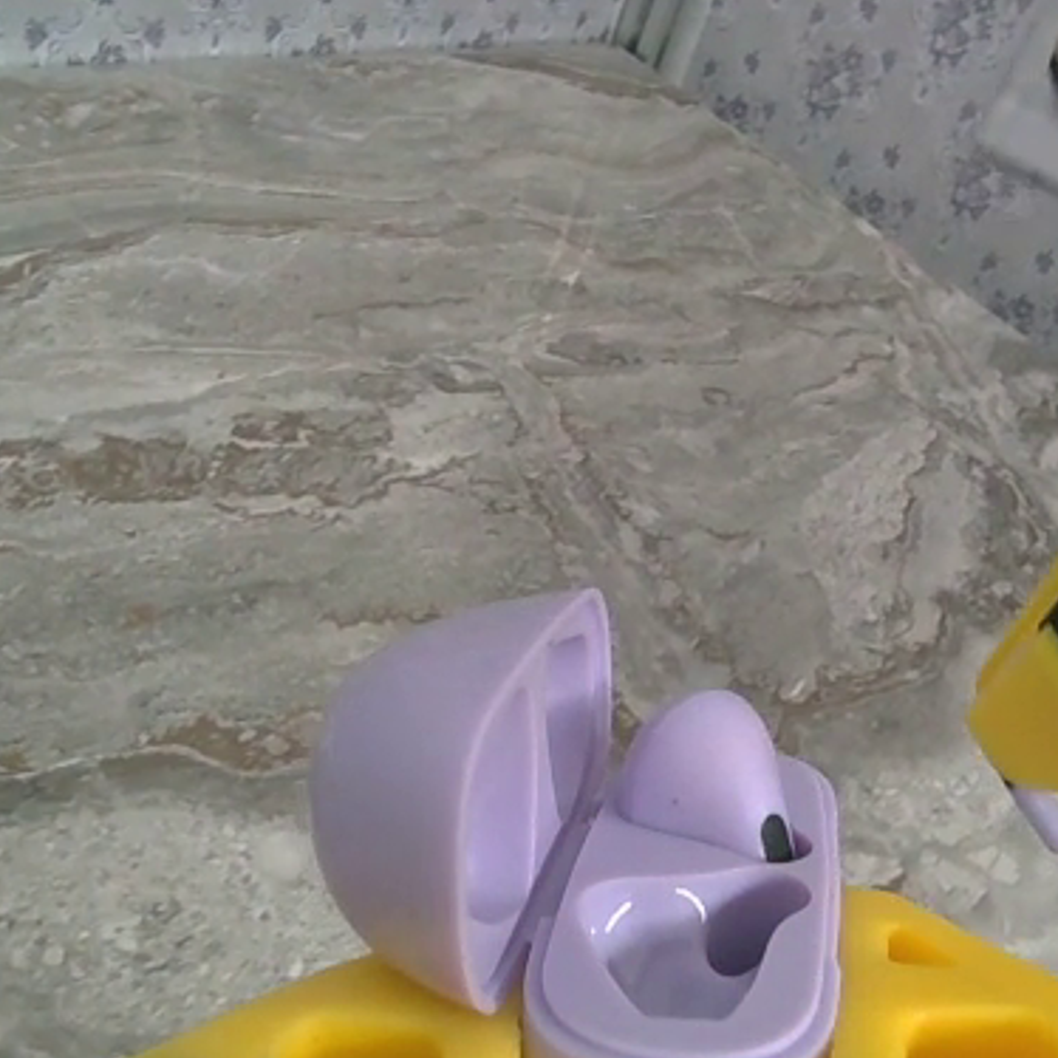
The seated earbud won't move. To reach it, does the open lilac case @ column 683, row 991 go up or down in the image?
up
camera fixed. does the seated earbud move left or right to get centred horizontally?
left
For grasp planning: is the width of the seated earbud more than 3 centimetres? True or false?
false
